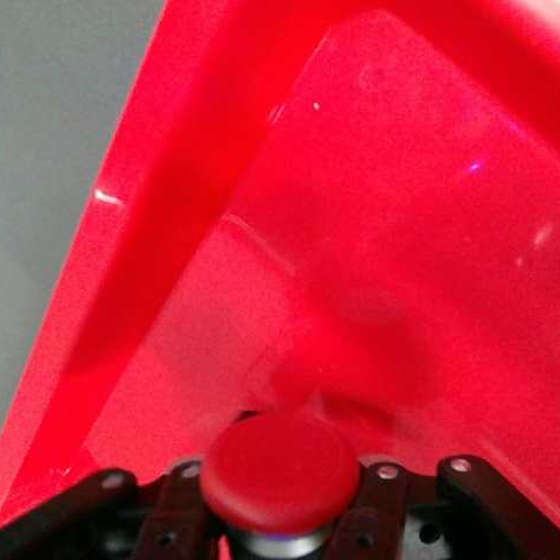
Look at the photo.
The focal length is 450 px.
Question: How far is the red button displaced sideways from the gripper fingers? I need it in mm. Answer in JSON. Use signs: + is right.
Answer: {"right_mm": 4}

